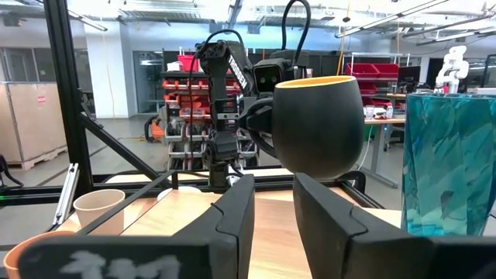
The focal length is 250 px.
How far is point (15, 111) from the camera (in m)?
2.935
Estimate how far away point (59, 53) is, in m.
0.573
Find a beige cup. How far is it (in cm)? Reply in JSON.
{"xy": [94, 204], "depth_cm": 45.4}
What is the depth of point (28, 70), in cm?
399.7
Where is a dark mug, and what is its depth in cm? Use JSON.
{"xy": [318, 129], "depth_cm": 24.6}
